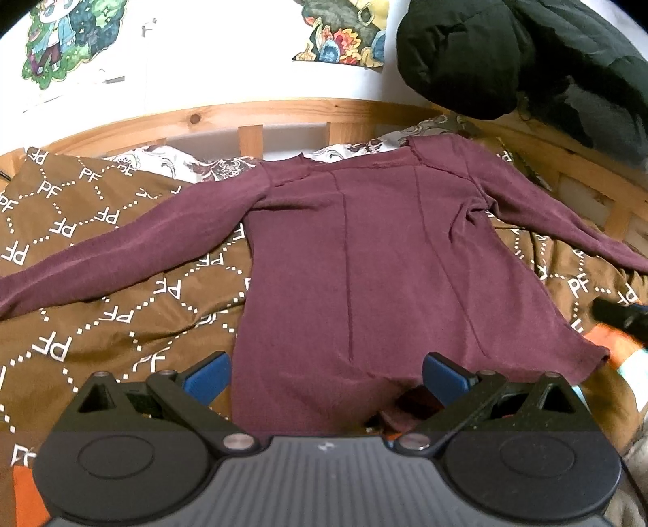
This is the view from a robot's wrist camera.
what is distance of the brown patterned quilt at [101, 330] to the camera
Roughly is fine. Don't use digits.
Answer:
Twenty-one centimetres
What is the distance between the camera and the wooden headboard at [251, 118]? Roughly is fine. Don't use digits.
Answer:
Fifty-one centimetres
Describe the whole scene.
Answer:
A maroon long-sleeved top is laid out with its sleeves spread across a brown patterned bed cover. Behind it are a curved wooden headboard, a dark puffy item at the upper right and colorful pictures on a white wall. A black and grey gripper with blue pads fills the bottom of the view.
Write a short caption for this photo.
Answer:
Maroon long-sleeved top spread on a bed
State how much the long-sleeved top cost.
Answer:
Can't tell; no price is visible.
